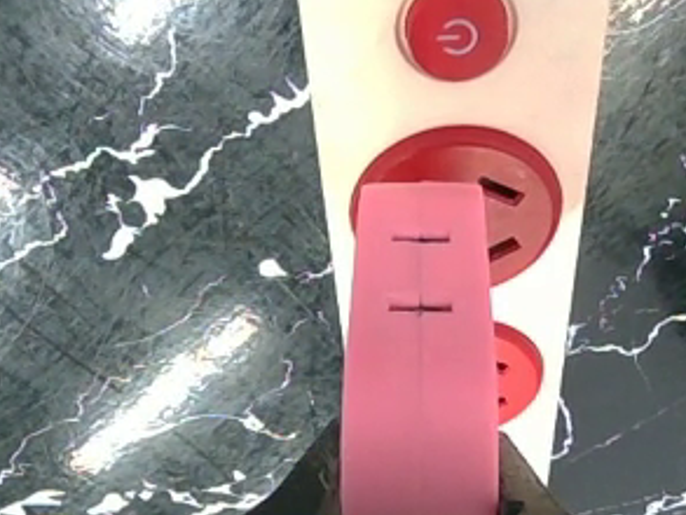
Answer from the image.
The 3D distance between the point at (15, 26) and the point at (214, 380) comes to 10.0 centimeters.
The 3D distance between the point at (640, 462) and the point at (167, 314) comes to 14.4 centimeters.
The 3D distance between the point at (628, 403) and the point at (261, 80) comes to 13.5 centimeters.
Seen from the camera, the point at (628, 403) lies at a depth of 24.2 centimeters.
Of the pair the point at (640, 462) and the point at (167, 314), the one farther out is the point at (640, 462).
The point at (261, 80) is at a depth of 17.7 centimeters.
